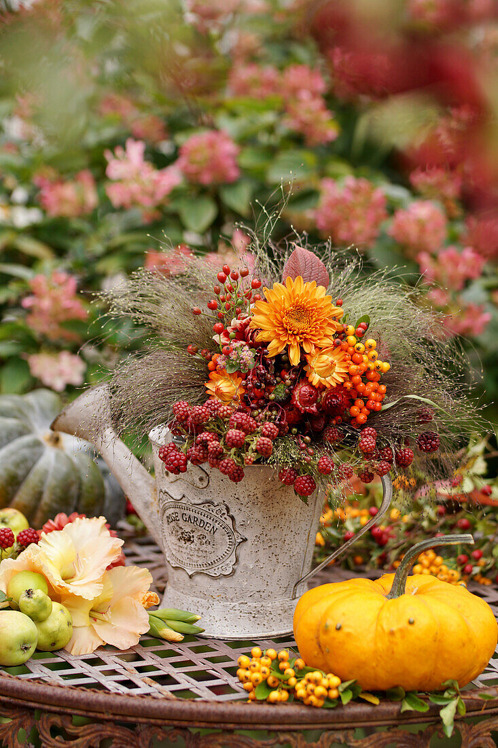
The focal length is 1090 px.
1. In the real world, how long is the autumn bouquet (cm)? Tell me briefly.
Roughly 34.4 centimeters.
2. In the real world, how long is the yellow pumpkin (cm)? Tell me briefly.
Roughly 16.7 centimeters.
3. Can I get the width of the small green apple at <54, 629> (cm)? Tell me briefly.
About 4.4 centimeters across.
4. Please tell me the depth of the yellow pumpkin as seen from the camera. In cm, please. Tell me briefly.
88.2 centimeters from the camera.
